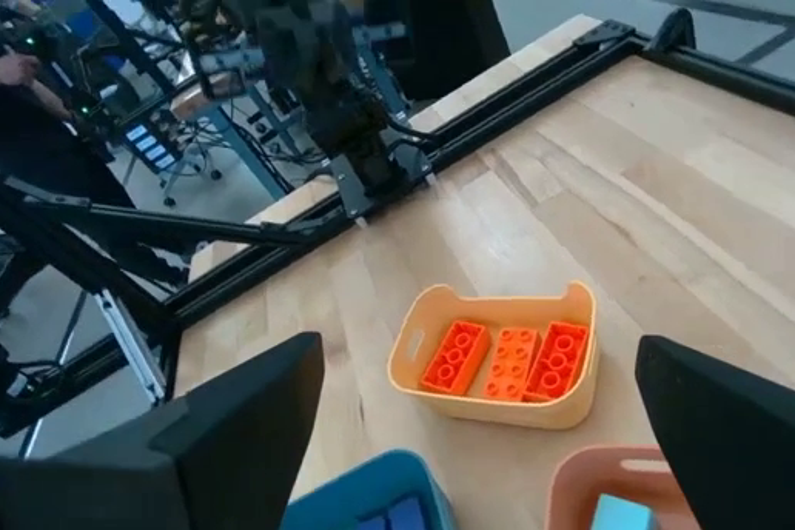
Question: Point to a yellow tray.
Answer: (484, 412)

